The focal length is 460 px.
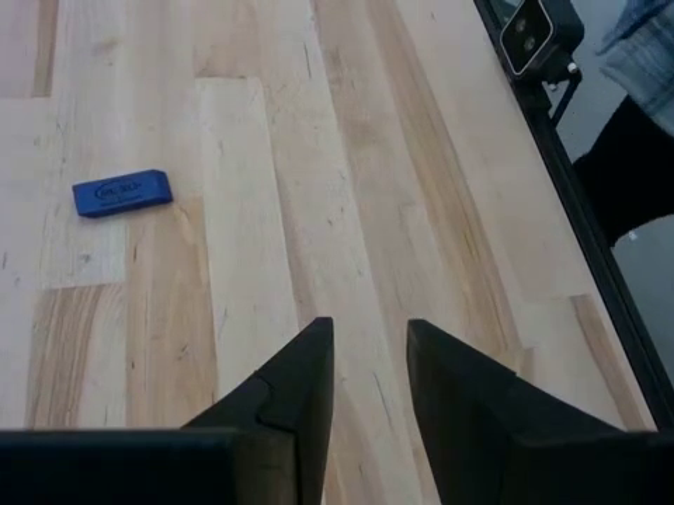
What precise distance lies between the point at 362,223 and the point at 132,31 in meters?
0.21

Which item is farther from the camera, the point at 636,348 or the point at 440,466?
the point at 636,348

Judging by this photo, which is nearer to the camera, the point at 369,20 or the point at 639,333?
the point at 639,333

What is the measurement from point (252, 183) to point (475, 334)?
0.509ft

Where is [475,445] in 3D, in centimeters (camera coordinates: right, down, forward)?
(2.1, 2.9, 6.8)

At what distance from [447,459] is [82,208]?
0.756 feet

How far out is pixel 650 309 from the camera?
88.3 cm

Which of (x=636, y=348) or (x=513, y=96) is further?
(x=513, y=96)

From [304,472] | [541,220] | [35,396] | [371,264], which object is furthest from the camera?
[541,220]

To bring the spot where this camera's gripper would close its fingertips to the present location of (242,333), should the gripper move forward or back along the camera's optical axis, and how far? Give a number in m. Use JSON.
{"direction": "forward", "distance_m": 0.122}

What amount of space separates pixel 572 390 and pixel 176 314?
217mm

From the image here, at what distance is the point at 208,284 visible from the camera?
9.43 inches

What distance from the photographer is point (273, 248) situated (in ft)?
0.84

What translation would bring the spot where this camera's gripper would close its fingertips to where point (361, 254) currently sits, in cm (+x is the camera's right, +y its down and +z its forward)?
(0.6, -1.9, 15.3)

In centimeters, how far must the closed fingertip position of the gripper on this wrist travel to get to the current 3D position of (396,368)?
13.7

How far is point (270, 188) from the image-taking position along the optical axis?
271mm

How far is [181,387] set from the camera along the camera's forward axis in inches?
8.49

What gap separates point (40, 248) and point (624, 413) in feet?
1.07

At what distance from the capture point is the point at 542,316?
0.27m

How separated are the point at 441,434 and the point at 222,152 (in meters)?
0.23

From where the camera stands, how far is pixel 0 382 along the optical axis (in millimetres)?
203

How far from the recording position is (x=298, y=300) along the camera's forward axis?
244 millimetres

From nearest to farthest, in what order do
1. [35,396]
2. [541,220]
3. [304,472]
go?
[304,472], [35,396], [541,220]

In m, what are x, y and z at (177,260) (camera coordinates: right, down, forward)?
(-0.086, 0.004, 0.242)

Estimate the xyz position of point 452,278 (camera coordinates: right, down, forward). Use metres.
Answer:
(0.067, 0.015, 0.267)

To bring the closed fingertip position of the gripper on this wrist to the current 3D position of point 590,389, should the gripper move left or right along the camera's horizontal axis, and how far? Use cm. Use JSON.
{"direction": "right", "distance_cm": 13.2}

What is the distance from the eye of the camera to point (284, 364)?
0.261 feet
